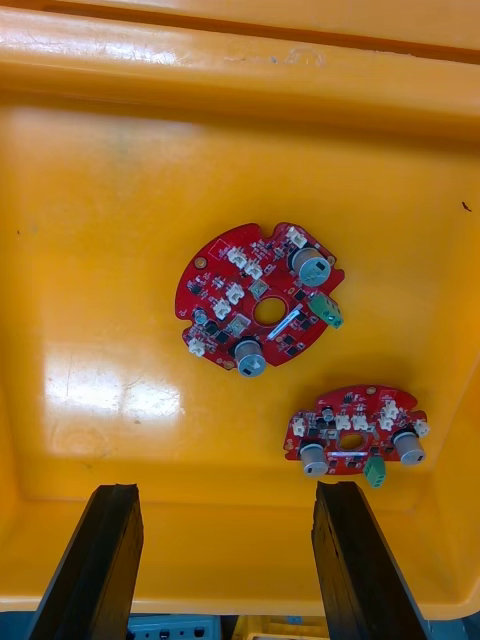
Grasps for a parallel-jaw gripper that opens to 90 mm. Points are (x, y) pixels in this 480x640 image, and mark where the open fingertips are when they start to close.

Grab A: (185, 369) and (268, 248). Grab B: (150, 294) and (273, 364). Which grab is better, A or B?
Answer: B

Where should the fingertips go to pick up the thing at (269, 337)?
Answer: [[252, 380], [352, 295]]

